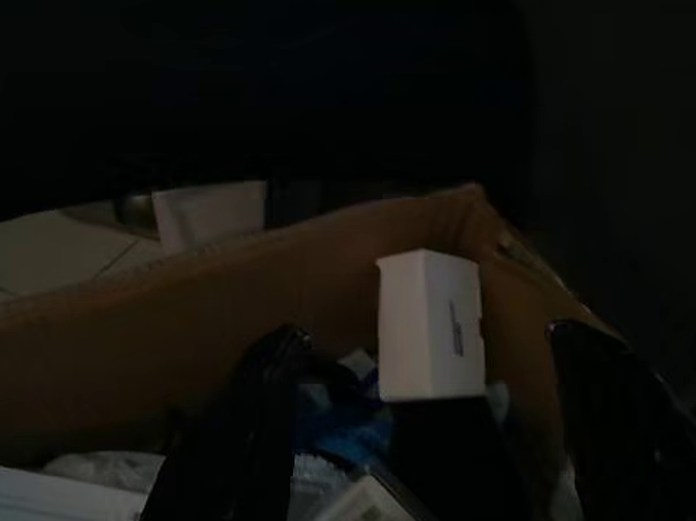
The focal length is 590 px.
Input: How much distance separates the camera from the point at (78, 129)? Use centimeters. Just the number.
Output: 36.5
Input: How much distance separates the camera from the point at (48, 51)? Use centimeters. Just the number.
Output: 34.1
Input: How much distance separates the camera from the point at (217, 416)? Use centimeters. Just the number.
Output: 8.3
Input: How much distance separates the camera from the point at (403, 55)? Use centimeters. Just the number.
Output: 41.3
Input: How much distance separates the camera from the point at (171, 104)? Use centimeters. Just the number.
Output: 37.4
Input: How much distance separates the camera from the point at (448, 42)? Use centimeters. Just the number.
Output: 42.3
